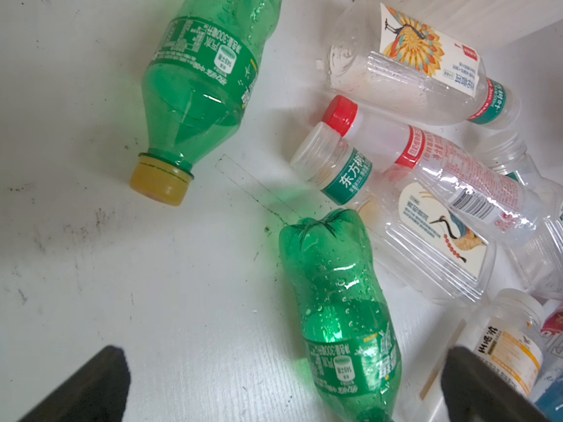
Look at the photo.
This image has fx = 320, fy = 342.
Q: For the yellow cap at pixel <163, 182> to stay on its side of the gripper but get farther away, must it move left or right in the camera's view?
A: Left
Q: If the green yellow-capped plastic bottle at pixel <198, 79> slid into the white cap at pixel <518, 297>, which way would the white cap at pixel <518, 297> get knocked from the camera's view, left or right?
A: Right
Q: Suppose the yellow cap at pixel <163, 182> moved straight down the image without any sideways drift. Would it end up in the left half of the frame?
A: Yes
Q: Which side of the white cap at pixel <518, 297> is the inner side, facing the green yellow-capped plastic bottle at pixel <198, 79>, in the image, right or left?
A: Left
